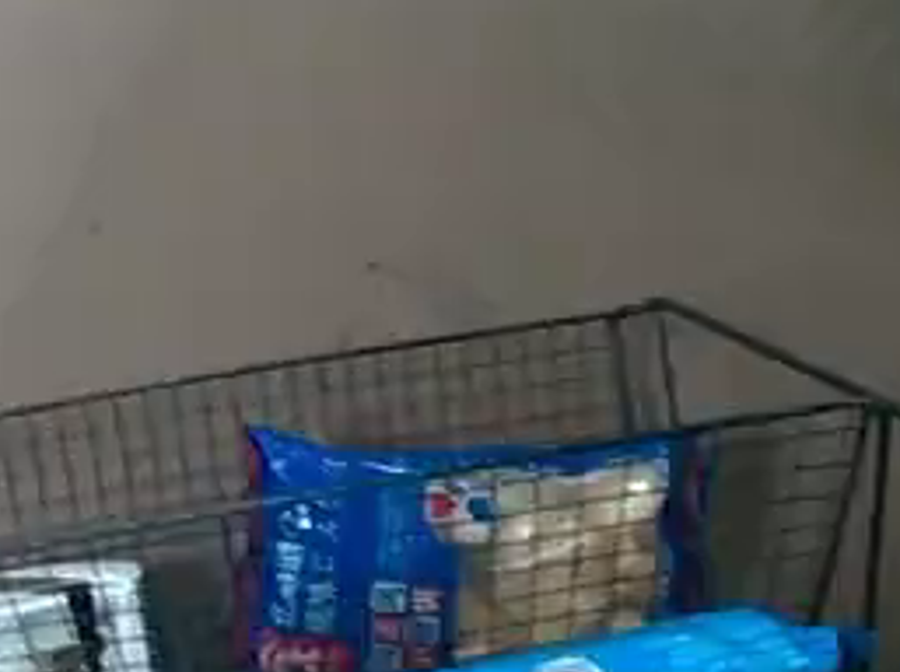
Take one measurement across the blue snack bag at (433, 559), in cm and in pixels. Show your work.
Actual span ≈ 18.4 cm
Edges: (248, 555), (696, 567)
Span in pixels = √((696 - 248)² + (567 - 555)²) = 448 px
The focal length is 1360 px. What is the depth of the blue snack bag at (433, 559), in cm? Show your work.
Distance = focal length · actual span / span in pixels = 1360 · 18.4 / 448 = 55.9 cm
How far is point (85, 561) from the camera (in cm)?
58.8
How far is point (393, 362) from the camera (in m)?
0.589
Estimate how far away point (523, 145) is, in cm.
58.5
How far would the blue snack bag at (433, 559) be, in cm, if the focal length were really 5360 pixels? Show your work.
Distance = focal length · actual span / span in pixels = 5360 · 18.4 / 448 = 220.1 cm
